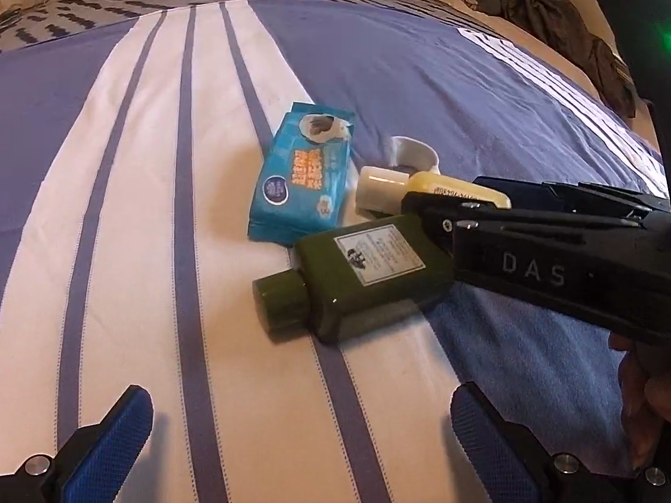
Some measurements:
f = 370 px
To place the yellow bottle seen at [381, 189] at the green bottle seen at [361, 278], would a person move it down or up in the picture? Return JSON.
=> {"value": "down"}
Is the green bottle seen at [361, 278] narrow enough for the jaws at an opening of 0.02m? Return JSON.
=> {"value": false}
